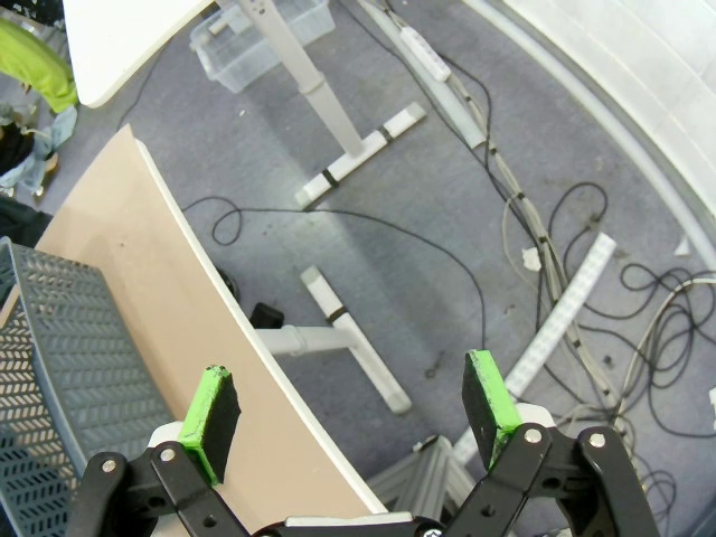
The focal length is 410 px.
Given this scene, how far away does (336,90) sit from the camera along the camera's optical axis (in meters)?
1.335

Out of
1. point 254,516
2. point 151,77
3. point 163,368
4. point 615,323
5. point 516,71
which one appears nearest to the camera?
point 254,516

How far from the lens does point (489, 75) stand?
1.193 m

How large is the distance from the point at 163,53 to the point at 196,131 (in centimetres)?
61.7

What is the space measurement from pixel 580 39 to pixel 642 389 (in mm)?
1059

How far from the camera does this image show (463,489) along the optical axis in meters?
0.904

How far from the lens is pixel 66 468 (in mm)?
360

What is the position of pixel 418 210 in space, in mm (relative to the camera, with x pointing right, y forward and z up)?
(182, 1203, 201)

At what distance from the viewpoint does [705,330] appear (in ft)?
2.979

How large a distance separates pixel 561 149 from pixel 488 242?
1.268 ft

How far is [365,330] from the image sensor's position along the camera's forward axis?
120.1 cm

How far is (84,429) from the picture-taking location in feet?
0.771

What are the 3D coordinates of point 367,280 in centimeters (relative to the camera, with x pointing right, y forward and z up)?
(2.8, 121.8, -0.7)

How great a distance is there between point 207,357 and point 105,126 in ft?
6.327

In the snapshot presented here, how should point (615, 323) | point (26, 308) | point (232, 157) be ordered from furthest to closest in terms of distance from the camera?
1. point (232, 157)
2. point (615, 323)
3. point (26, 308)

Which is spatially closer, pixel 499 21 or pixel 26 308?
pixel 26 308

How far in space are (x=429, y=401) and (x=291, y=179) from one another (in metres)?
0.833

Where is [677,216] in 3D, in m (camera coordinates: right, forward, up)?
(0.990, 0.974, 0.191)

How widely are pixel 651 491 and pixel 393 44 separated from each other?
1742mm

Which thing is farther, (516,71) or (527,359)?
(516,71)

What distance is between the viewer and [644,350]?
0.965 meters

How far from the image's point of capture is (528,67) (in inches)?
45.67
